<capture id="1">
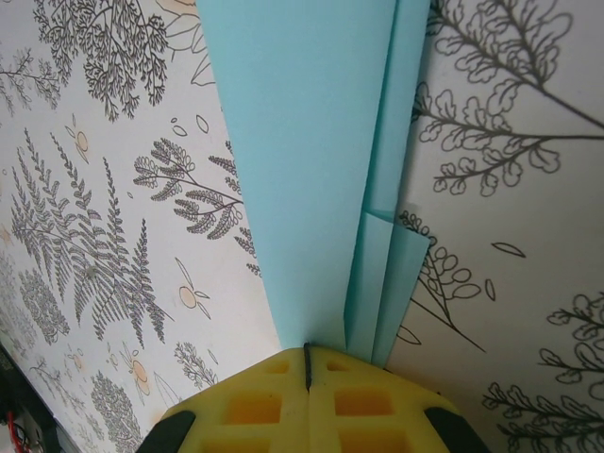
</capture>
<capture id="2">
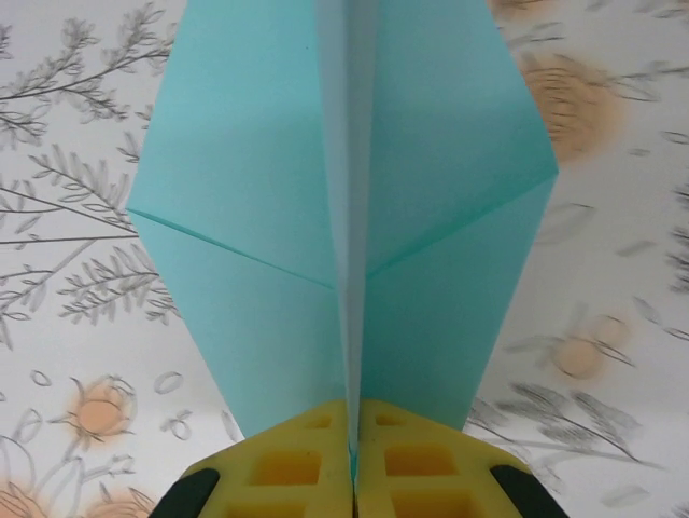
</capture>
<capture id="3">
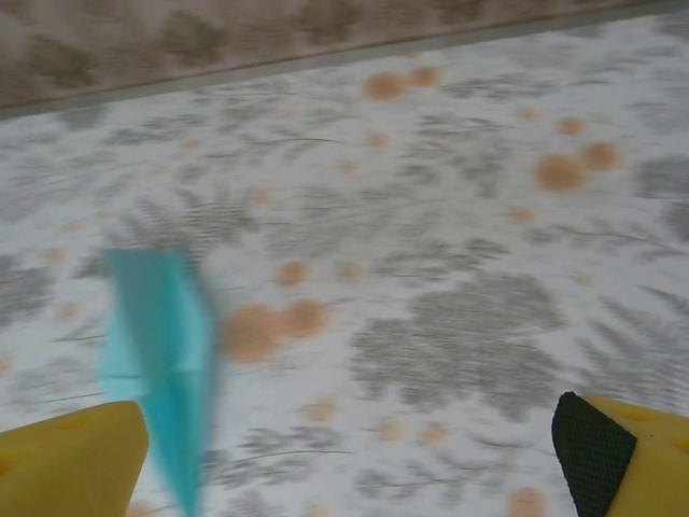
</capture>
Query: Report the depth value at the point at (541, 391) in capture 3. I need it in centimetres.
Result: 28.1
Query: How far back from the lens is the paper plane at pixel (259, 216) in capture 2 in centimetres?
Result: 8.6
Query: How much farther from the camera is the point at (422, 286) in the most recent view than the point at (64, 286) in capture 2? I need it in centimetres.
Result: 19.6
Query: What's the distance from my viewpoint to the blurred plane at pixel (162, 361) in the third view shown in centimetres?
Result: 29.7
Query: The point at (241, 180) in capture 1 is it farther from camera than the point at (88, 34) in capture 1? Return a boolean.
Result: false
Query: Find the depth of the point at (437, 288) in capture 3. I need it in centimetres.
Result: 31.9
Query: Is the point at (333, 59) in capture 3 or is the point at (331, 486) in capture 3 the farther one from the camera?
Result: point at (333, 59) in capture 3
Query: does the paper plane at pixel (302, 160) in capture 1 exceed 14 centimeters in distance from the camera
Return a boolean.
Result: false
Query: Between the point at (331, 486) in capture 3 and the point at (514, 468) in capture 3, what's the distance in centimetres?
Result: 11.6
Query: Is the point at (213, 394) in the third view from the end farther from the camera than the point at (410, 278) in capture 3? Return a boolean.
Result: false
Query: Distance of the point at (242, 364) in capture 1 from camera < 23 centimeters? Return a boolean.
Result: true
